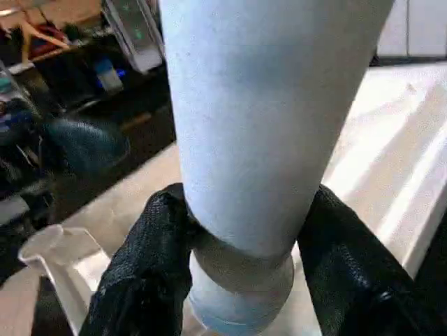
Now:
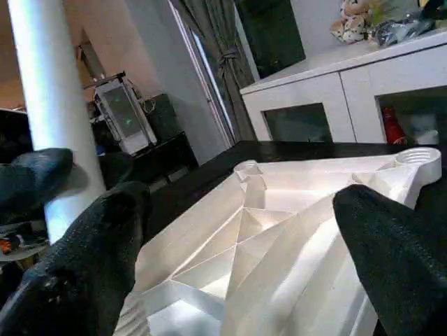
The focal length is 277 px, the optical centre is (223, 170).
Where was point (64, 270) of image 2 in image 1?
on the gripper
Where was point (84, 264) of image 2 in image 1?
on the gripper
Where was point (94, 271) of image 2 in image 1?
on the gripper
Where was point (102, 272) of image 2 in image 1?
on the gripper
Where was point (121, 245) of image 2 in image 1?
on the gripper
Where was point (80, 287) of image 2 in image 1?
on the gripper
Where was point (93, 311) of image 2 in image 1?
on the gripper
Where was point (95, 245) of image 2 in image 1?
on the gripper
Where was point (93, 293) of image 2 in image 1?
on the gripper
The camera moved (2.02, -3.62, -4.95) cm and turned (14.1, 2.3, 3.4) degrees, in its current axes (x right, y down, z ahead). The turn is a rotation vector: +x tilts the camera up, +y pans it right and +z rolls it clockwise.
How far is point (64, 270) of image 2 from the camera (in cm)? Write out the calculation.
In image 1: it moves with the camera, so can't triangulate
Depth by eye ≈ 5.6 cm
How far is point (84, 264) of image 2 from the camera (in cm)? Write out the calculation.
In image 1: it moves with the camera, so can't triangulate
Depth by eye ≈ 6.0 cm
